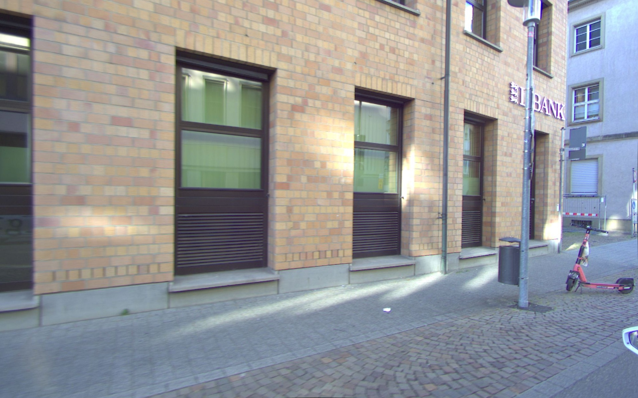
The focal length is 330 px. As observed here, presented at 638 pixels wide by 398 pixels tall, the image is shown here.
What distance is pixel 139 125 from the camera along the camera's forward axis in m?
4.28

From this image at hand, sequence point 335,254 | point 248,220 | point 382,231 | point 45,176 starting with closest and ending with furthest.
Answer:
point 45,176, point 248,220, point 335,254, point 382,231

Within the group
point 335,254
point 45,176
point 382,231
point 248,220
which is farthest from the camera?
point 382,231

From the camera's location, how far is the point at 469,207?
8413 mm

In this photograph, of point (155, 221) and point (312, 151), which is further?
point (312, 151)

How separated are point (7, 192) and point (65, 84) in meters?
1.44

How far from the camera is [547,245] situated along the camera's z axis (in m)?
10.1

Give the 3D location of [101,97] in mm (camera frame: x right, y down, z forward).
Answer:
(-2752, -1253, 4094)

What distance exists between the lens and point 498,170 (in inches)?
330

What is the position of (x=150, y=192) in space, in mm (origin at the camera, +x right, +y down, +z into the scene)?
(-2292, -114, 4388)

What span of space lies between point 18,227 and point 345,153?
4767mm

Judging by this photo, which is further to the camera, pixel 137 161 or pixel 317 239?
pixel 317 239

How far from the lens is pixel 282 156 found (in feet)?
17.4

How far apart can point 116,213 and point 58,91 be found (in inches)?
59.3

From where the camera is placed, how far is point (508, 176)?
867 cm

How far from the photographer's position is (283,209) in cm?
530

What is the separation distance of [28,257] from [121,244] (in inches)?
36.0

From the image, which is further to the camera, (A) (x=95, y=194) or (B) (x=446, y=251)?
(B) (x=446, y=251)

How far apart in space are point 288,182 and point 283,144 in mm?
594

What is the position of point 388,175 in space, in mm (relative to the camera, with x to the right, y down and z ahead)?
(1488, -553, 7272)

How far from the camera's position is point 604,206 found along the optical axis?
18582 mm

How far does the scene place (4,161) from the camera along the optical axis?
3889 mm

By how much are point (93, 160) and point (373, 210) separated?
4.73m
